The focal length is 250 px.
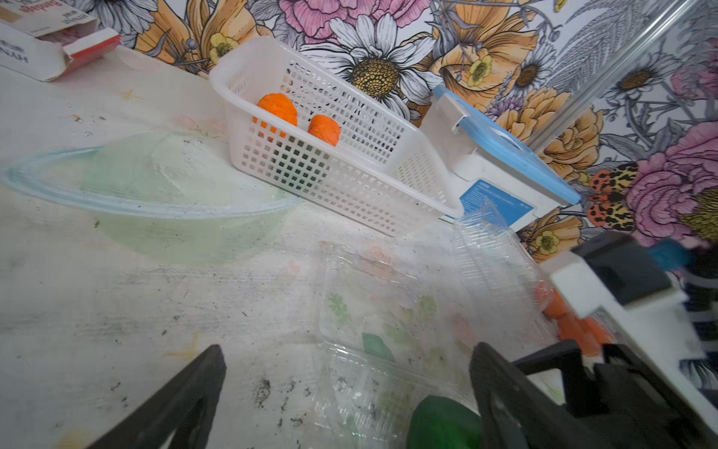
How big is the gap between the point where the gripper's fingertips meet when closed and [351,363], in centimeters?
16.6

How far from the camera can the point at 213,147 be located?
333 millimetres

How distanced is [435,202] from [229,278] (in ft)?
0.805

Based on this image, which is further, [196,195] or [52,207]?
[196,195]

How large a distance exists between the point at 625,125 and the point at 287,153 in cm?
83.8

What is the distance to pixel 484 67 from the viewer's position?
0.580 metres

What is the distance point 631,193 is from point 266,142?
0.824m

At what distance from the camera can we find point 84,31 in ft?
0.969

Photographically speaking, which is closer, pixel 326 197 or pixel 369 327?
pixel 369 327

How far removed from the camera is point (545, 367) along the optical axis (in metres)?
0.199

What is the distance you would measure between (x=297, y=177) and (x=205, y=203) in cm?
10.6

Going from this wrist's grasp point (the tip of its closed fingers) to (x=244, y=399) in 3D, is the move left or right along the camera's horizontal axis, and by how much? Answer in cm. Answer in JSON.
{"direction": "left", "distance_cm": 7.7}

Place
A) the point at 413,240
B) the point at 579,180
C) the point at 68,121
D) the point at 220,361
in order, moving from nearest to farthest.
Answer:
1. the point at 220,361
2. the point at 68,121
3. the point at 413,240
4. the point at 579,180

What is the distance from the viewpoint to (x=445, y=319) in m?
0.347

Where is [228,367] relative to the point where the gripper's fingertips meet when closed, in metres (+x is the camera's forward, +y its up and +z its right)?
(0.096, -0.056, -0.093)

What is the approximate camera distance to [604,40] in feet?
1.977

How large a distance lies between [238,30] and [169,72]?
0.431 feet

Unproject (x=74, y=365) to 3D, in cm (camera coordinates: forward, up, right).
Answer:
(15.3, -8.5, -16.8)

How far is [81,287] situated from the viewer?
0.178 m

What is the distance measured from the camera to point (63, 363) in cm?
15.1

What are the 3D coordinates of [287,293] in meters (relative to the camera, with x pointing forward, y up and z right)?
(0.254, -0.071, -0.065)

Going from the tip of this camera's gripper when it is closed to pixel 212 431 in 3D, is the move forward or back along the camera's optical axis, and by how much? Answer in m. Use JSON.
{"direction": "forward", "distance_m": 0.069}

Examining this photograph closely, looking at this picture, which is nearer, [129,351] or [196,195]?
[129,351]

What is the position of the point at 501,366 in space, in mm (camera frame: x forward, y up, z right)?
(80, -44, 48)

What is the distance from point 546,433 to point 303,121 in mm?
495

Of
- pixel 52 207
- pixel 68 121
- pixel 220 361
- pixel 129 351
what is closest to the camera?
pixel 220 361

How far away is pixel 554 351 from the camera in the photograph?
0.656 feet
